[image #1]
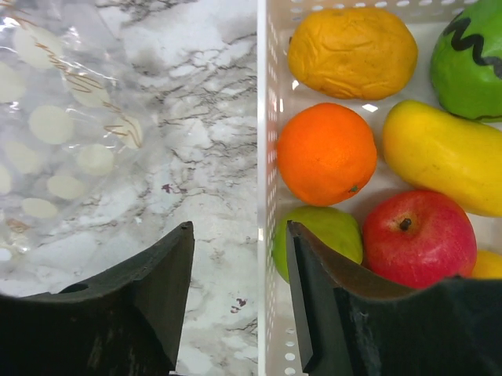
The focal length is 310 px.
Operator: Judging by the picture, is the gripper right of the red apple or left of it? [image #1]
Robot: Left.
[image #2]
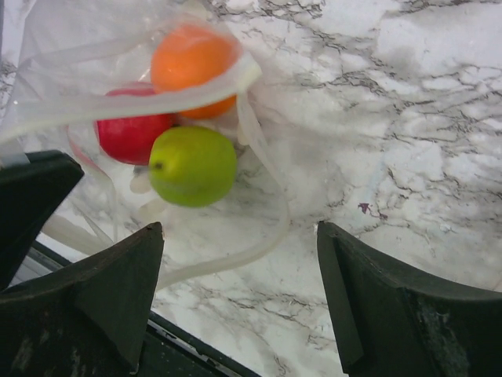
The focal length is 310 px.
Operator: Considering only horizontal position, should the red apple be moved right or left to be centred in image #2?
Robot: Right.
